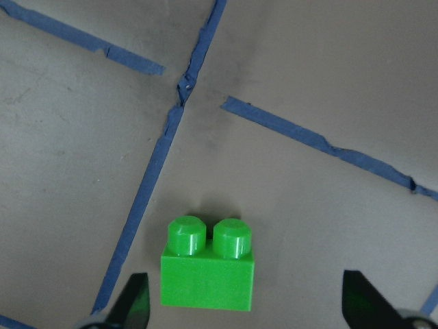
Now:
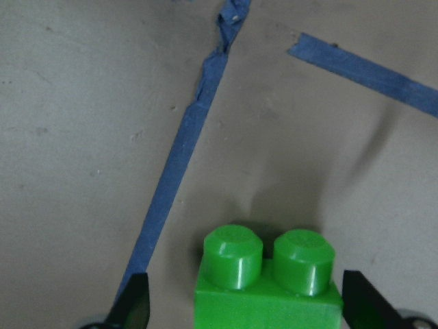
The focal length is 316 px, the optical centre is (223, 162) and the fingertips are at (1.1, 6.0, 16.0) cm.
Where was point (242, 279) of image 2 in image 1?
[192, 248]
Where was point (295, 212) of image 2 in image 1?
[228, 207]
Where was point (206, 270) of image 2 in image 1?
[169, 243]
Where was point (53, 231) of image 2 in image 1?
[65, 221]
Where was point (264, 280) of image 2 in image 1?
[207, 250]
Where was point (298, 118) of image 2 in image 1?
[228, 147]
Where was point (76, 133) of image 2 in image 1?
[84, 154]
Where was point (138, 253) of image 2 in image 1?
[124, 236]
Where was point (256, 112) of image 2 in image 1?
[202, 143]
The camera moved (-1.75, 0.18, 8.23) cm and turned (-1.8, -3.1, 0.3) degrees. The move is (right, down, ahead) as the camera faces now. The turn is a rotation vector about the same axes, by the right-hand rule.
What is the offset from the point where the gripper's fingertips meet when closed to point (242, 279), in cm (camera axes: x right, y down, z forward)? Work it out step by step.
In image 1: (192, 248)
Lens distortion: small
With the camera's turn undone = (192, 248) rotated by (1.8, 3.1, -0.3) degrees = (210, 237)
Parallax in y = 237 - 279 = -42 px
Pixels from centre = 237 - 162 = 75 px
Depth = (focal length · move down - pixels from centre · move ahead) / parallax = (316 · 0.18 - 75 · 8.23) / (-42) = (56.88 - 617.25) / (-42) = -560.37 / (-42) = 13.3 cm
Right of the camera = (x - centre x) · depth / focal length = (242 - 223) · 13.3 / 316 = 0.8 cm
Down from the camera = (y - centre y) · depth / focal length = (279 - 162) · 13.3 / 316 = 4.9 cm
Offset = (right, down, depth) - fingertips = (0.8, 4.9, 13.3) - (1.1, 6.0, 16.0) = (-0.3, -1.1, -2.7) cm
Would closing now pinch that exact spot? maybe
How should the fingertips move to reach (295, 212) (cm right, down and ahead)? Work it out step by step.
In image 1: (228, 207)
Lens distortion: small
With the camera's turn undone = (228, 207) rotated by (1.8, 3.1, -0.3) degrees = (245, 197)
Parallax in x = 245 - 295 = -50 px
Pixels from centre = 245 - 223 = 22 px
Depth = (focal length · move right - pixels from centre · move ahead) / parallax = (316 · (-1.75) - 22 · 8.23) / (-50) = (-553 - 181.06) / (-50) = -734.06 / (-50) = 14.7 cm
Right of the camera = (x - centre x) · depth / focal length = (295 - 223) · 14.7 / 316 = 3.3 cm
Down from the camera = (y - centre y) · depth / focal length = (212 - 162) · 14.7 / 316 = 2.3 cm
Offset = (right, down, depth) - fingertips = (3.3, 2.3, 14.7) - (1.1, 6.0, 16.0) = (2.2, -3.7, -1.3) cm
Would closing now pinch that exact spot? no
